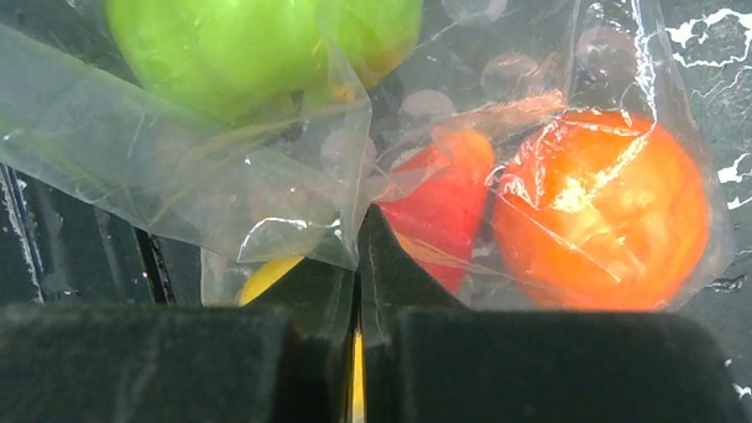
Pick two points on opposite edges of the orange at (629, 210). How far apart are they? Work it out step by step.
Physical size ≈ 7.3 cm
Edge pixels: (494, 210), (706, 210)
Size in pixels = 706 - 494 = 212 px
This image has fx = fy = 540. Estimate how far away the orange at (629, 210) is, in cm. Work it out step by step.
Depth = focal length · physical size / size in pixels = 540 · 7.3 / 212 = 18.6 cm
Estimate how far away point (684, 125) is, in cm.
23.2
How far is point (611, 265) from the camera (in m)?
0.18
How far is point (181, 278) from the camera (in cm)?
28.2
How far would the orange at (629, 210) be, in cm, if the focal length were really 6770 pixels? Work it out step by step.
Depth = focal length · physical size / size in pixels = 6770 · 7.3 / 212 = 233.1 cm
